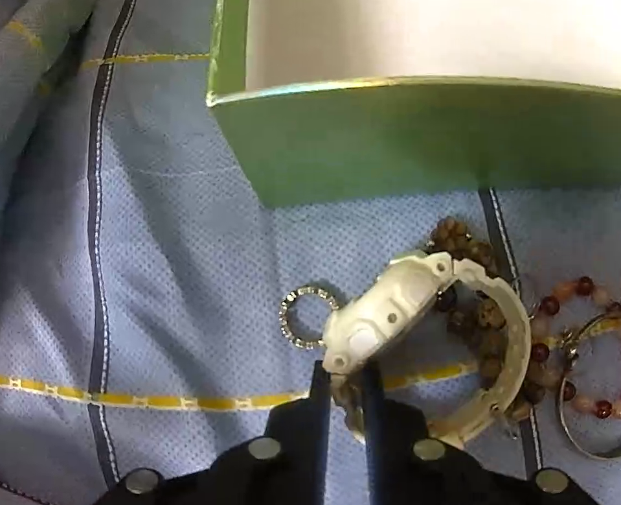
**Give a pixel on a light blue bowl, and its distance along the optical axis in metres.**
I can't tell, because I don't see any light blue bowl.

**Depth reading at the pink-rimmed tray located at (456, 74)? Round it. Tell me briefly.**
I don't see any pink-rimmed tray in this image.

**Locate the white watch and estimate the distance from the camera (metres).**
(395, 307), 0.10 m

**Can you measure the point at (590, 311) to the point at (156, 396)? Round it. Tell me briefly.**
Straight line: 0.17 m.

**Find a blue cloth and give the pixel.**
(21, 223)

